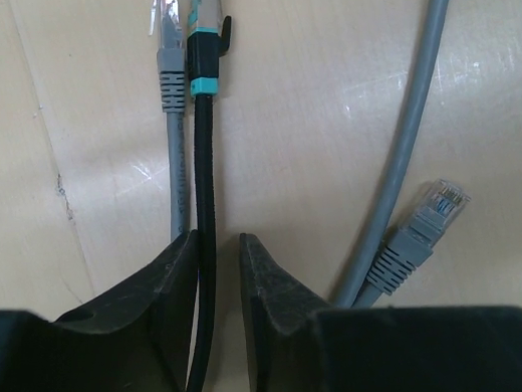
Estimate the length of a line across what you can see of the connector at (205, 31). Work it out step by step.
Actual span ≈ 1.6 cm
Edges: (188, 31), (230, 33)
Span in pixels = sqrt((230 - 188)^2 + (33 - 31)^2) = 42 px
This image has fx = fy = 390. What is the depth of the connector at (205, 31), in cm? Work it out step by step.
Depth = focal length * actual span / span in pixels = 390 * 1.6 / 42 = 14.9 cm
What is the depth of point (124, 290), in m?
0.09
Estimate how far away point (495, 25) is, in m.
0.13
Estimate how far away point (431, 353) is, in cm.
3.1
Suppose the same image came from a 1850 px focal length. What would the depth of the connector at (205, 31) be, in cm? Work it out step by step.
Depth = focal length * actual span / span in pixels = 1850 * 1.6 / 42 = 70.5 cm
